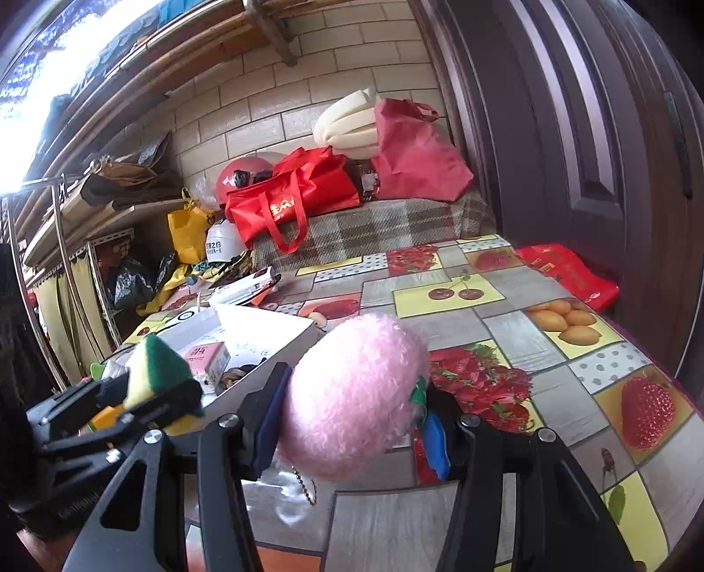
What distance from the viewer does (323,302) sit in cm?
46.9

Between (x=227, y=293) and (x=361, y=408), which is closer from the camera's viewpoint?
(x=361, y=408)

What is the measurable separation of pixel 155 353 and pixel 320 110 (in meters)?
1.118

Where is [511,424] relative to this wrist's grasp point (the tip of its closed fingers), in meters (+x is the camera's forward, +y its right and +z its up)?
(0.034, 0.122, -0.060)

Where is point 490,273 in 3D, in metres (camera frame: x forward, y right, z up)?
(0.425, 0.244, 0.042)

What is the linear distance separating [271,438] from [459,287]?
1.276 ft

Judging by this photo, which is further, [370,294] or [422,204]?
[422,204]

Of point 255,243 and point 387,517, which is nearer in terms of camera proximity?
point 387,517

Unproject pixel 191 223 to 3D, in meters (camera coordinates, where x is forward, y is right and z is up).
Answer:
(0.880, -0.600, 0.282)

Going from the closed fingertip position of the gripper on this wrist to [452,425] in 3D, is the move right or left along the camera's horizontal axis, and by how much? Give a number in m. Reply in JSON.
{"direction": "right", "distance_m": 0.031}

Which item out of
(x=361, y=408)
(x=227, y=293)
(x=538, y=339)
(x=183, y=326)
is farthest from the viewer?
(x=227, y=293)

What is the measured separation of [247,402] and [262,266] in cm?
78.4

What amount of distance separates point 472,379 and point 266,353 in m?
0.247

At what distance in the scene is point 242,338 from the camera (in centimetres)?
39.1

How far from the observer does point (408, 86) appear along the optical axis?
0.844 meters

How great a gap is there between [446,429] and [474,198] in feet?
2.354

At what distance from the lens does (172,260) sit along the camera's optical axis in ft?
2.958

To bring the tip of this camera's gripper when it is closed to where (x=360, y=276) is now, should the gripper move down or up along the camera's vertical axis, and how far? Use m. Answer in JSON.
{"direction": "up", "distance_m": 0.080}

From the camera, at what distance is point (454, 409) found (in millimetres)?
82

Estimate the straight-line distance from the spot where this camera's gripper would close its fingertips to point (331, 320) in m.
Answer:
0.269

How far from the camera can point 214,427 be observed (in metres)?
0.070

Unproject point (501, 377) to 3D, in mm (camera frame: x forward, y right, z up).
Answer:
(212, 138, -72)

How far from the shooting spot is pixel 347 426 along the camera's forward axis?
0.079 meters

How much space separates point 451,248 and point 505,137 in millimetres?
422

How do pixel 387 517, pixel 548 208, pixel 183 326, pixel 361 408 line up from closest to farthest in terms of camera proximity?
pixel 361 408 → pixel 387 517 → pixel 183 326 → pixel 548 208

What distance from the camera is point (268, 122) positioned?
0.937 metres

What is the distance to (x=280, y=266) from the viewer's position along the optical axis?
815 millimetres
